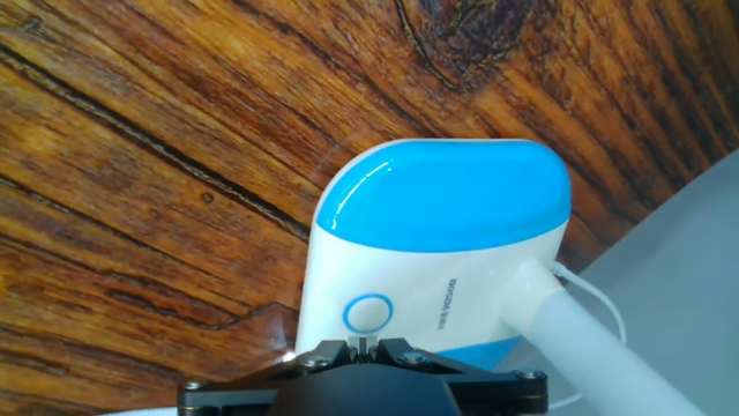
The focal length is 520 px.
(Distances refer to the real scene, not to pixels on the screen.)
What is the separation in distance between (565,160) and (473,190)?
0.288 ft

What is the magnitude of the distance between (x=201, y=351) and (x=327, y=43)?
0.173 meters

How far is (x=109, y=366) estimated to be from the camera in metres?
0.261

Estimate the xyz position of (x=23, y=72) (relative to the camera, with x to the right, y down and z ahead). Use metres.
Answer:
(-0.125, -0.047, 0.187)

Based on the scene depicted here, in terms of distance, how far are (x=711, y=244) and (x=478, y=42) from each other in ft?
1.020

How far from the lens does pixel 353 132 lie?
0.252m

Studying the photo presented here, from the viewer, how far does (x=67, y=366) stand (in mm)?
252

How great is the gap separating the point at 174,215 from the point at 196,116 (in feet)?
0.158

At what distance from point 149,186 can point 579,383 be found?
221 millimetres

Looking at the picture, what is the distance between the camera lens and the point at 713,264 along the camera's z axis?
1.416 feet

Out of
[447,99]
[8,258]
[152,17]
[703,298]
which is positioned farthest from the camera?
[703,298]

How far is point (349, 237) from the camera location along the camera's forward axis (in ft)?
0.816

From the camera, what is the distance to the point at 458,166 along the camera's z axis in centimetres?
25.8

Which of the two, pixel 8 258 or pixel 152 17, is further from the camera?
pixel 8 258

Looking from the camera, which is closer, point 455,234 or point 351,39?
point 351,39

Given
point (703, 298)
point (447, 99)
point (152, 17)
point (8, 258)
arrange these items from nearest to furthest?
1. point (152, 17)
2. point (8, 258)
3. point (447, 99)
4. point (703, 298)

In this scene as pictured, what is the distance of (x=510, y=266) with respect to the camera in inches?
11.44

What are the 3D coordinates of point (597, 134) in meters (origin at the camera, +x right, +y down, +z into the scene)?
(0.137, -0.042, 0.320)

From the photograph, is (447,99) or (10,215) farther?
(447,99)

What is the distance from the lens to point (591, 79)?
29.6cm

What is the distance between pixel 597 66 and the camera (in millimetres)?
293

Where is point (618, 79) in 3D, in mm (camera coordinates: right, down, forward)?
(142, -72, 304)

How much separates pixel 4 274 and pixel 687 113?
39.3 centimetres
